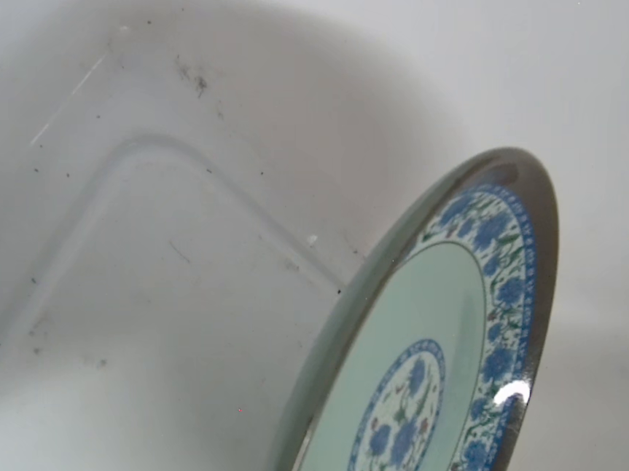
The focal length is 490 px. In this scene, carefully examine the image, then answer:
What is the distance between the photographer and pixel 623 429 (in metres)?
0.236

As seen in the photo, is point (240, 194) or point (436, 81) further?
point (240, 194)

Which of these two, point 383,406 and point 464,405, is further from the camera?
point 464,405

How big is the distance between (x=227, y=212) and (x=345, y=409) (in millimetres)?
100

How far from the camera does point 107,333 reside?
0.149m

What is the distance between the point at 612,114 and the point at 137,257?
158 mm

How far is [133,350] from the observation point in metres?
0.153

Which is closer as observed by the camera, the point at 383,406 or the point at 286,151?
the point at 383,406

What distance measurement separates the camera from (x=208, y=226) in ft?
0.608

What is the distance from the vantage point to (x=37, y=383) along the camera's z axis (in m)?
0.131

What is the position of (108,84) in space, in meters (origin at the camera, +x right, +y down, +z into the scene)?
(-0.071, -0.047, 0.165)

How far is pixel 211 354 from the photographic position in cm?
17.4

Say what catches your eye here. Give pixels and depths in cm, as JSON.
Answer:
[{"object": "teal plate", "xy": [403, 427], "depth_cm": 13.9}]

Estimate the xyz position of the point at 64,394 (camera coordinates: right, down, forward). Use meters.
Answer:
(-0.075, 0.045, 0.135)

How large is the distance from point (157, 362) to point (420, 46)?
5.10 inches

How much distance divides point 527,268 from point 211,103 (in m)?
0.126

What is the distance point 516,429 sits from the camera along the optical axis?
175 mm

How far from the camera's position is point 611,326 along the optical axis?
0.789ft
